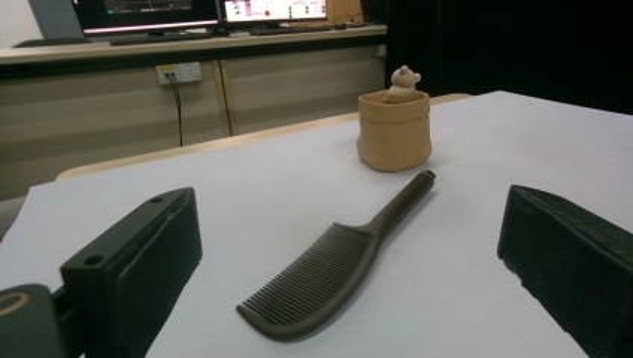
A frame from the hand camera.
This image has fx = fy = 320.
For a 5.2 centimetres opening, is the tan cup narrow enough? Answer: no
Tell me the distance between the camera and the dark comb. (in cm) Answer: 19.7
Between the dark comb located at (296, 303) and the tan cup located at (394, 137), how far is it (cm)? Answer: 20.7
